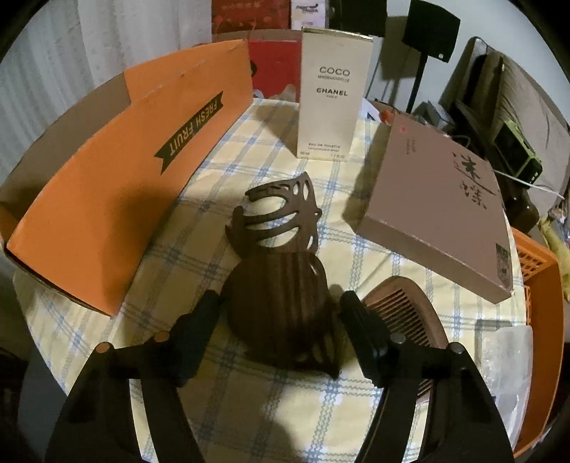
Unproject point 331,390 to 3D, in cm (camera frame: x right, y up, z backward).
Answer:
(2.8, -8.2, -9.4)

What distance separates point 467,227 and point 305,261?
133 mm

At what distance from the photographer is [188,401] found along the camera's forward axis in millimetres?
88

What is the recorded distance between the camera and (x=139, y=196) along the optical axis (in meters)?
0.11

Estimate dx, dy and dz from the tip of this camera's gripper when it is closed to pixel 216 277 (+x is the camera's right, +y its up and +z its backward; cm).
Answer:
(-4.0, 1.1, -0.1)

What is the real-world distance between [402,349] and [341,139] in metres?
0.16

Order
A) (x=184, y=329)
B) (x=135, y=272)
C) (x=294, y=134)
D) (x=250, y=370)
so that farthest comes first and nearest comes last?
(x=294, y=134)
(x=135, y=272)
(x=250, y=370)
(x=184, y=329)

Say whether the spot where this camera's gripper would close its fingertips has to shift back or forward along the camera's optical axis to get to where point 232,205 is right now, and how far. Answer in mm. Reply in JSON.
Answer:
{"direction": "forward", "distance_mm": 32}

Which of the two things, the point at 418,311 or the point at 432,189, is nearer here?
the point at 418,311

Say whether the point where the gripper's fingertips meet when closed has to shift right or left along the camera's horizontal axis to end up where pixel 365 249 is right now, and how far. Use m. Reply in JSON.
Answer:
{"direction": "right", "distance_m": 0.057}

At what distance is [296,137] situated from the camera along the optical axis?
0.693 ft

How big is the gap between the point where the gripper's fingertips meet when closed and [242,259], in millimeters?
34

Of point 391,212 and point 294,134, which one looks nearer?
point 391,212

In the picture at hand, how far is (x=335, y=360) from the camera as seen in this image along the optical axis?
0.10 meters

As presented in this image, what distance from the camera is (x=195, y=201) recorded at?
0.538 ft

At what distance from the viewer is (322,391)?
94mm

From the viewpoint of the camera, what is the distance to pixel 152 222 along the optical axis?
135 mm

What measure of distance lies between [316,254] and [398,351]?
0.274ft

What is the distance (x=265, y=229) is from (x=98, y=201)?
0.350 feet

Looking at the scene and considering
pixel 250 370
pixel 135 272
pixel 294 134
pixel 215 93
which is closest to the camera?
pixel 250 370

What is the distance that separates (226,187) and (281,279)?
91 mm

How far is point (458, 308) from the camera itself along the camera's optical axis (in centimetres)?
11.3

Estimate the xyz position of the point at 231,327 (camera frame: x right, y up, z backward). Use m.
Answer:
(-0.027, -0.051, -0.113)

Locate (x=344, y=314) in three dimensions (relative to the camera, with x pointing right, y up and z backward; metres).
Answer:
(0.033, -0.040, -0.104)

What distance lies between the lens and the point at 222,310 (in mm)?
119

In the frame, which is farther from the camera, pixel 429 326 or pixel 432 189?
pixel 432 189

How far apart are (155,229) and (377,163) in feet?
0.67
